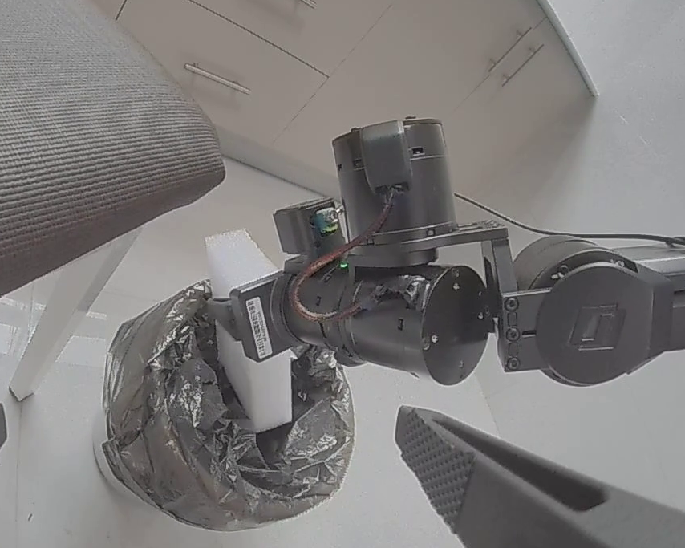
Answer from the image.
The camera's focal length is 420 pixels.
What's the depth to the spot at pixel [390, 247]?
Approximately 0.202 m.
What's the as-the-crow-flies distance from the spot at pixel [387, 196] to the spot at pixel [433, 525]?
Approximately 0.874 m.
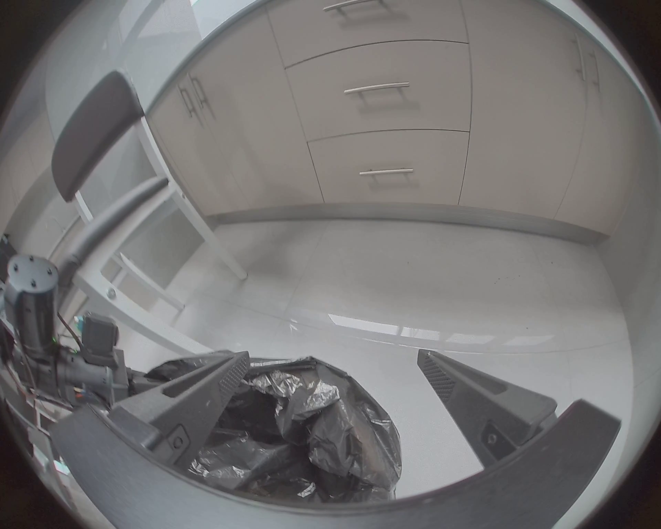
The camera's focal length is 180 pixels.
What's the depth to the spot at pixel [467, 190]?
Approximately 0.419 m.
What's the as-the-crow-flies distance from the spot at pixel [312, 134] to the spot at pixel [467, 190]?
Approximately 0.482 m.
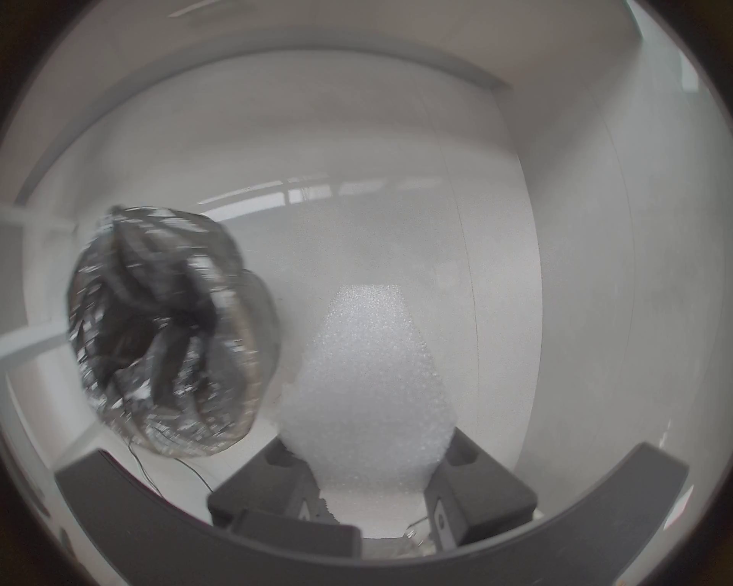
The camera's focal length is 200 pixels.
What's the depth to the spot at pixel [260, 264]?
Approximately 0.368 m.
What's the as-the-crow-flies distance from the spot at pixel [246, 199] to the spot at pixel [364, 184]?
Approximately 0.262 m.
